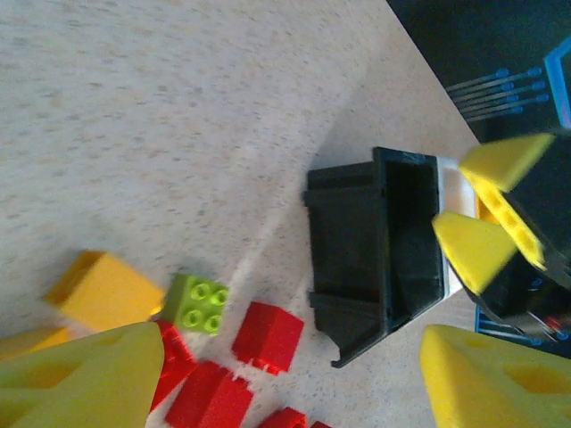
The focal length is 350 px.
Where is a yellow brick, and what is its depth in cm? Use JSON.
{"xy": [102, 293], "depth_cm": 16.0}
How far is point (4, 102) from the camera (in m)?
0.161
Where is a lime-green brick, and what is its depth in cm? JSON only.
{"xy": [194, 303], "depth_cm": 20.8}
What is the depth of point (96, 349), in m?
0.073
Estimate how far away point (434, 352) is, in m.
0.084
